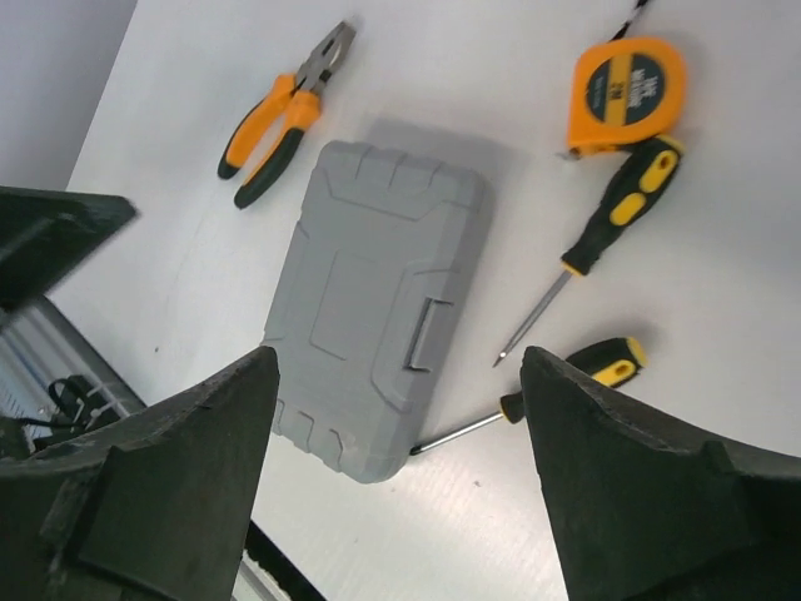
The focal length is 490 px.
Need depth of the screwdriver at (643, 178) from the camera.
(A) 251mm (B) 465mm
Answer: A
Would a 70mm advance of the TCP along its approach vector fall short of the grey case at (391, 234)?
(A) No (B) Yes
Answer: B
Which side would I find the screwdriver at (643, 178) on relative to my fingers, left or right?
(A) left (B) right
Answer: B
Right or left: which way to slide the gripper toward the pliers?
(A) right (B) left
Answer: B
